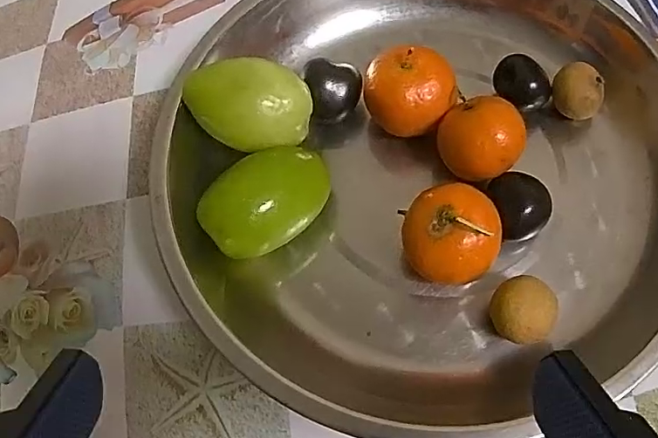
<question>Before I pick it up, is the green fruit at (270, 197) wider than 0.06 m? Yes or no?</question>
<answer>no</answer>
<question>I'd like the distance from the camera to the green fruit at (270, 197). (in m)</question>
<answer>Depth: 0.195 m.</answer>
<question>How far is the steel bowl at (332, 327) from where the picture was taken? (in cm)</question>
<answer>Roughly 19.9 cm from the viewpoint.</answer>
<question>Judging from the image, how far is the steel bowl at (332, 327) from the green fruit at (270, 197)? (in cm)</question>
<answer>Around 5.4 cm, point to point.</answer>
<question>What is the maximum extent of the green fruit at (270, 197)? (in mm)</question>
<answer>Somewhere around 51 mm.</answer>
